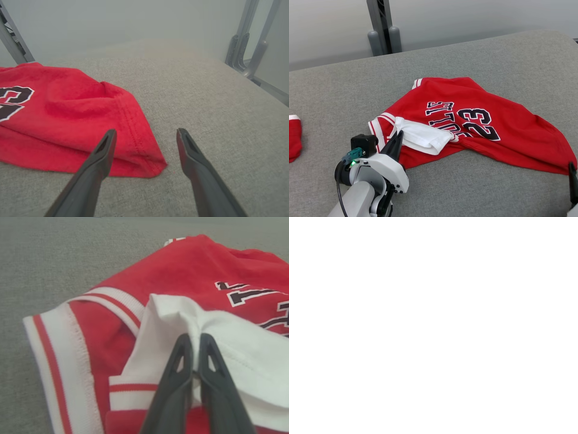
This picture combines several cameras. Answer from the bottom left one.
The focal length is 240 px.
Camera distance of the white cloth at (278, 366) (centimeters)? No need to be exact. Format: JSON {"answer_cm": 11}
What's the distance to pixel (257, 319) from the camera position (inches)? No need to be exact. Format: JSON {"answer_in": 7}
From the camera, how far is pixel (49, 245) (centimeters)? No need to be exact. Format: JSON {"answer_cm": 25}
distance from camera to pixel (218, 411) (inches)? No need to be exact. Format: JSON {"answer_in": 3}
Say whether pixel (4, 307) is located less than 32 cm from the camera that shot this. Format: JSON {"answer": true}
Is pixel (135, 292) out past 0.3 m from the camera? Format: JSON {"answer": false}
